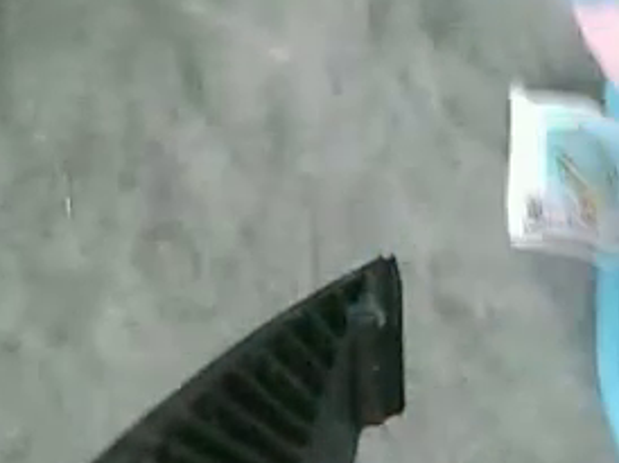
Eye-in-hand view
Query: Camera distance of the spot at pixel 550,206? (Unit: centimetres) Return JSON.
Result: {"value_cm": 18.8}
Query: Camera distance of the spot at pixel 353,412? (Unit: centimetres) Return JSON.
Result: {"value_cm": 11.9}
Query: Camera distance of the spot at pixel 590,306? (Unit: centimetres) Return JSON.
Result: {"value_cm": 19.2}
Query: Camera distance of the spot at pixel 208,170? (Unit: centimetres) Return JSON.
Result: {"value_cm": 19.2}
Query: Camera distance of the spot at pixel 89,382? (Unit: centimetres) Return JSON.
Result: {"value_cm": 20.5}
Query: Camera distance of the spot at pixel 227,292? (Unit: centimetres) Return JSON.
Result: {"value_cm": 19.8}
